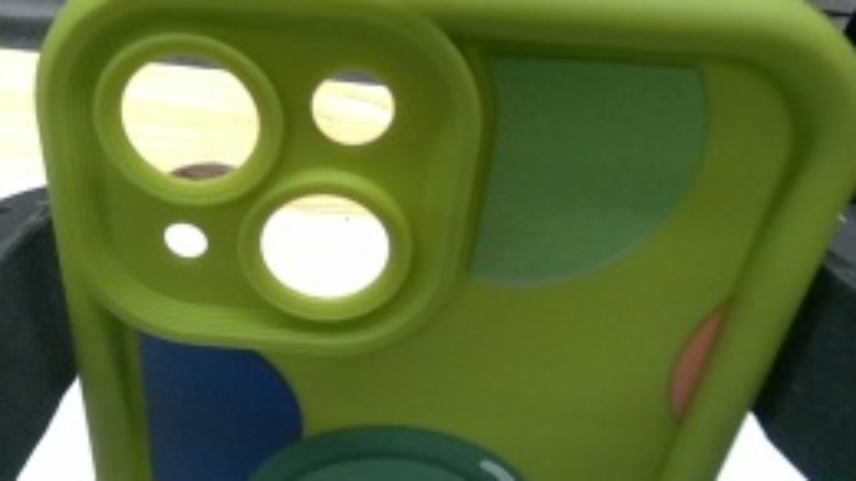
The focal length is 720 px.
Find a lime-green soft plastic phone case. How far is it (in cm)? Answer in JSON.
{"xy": [469, 410], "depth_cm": 7.1}
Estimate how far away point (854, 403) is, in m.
0.068
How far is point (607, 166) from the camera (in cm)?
5.8
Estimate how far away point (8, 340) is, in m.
0.074
